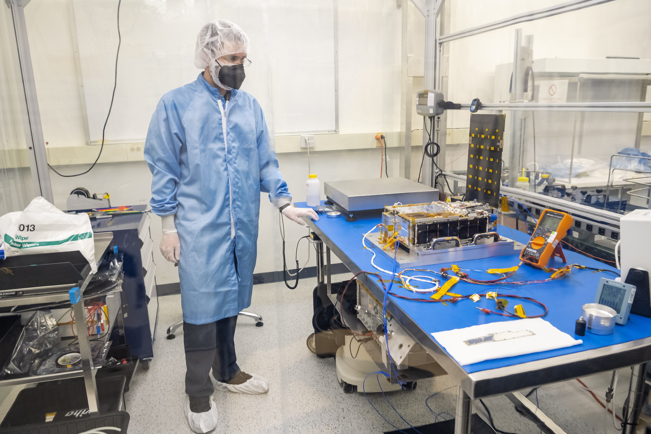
The real-world width of the orange multimeter is close to 0.4 feet.
Judging from the image, the aluminum baseplate is about 1.4 feet long.
The metal plate on table seen at column 378, row 193 lies at a distance from the orange multimeter seen at column 547, row 239 of about 2.2 feet.
The Euclidean distance from the white cleanroom wipe seen at column 508, row 344 to the aluminum baseplate seen at column 444, row 253 measures 1.5 feet.
The estimated depth of the aluminum baseplate from the camera is 4.7 feet.
